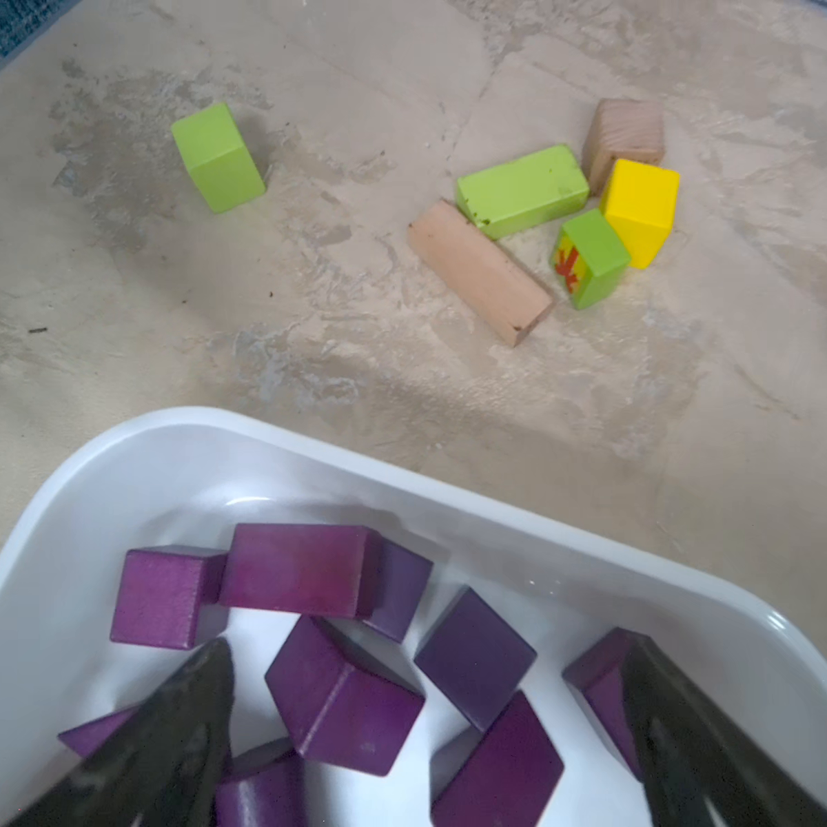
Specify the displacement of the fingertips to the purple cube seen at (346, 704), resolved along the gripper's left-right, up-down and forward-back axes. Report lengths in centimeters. left by 2.9; down by 6.6; forward by 3.7
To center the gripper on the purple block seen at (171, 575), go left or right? left
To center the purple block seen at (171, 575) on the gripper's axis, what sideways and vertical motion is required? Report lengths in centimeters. left by 9.5; down by 3.8
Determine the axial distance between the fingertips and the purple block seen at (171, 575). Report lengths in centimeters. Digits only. 6.3
